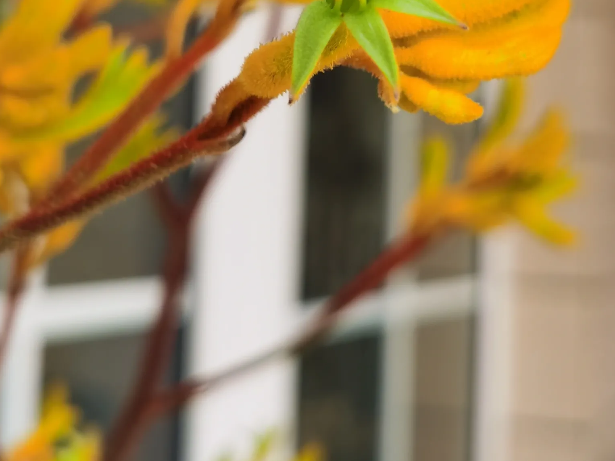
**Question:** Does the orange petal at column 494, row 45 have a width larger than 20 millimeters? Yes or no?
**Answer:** no

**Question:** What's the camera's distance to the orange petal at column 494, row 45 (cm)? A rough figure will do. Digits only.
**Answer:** 21

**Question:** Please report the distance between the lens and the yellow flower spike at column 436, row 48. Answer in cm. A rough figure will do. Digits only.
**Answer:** 22

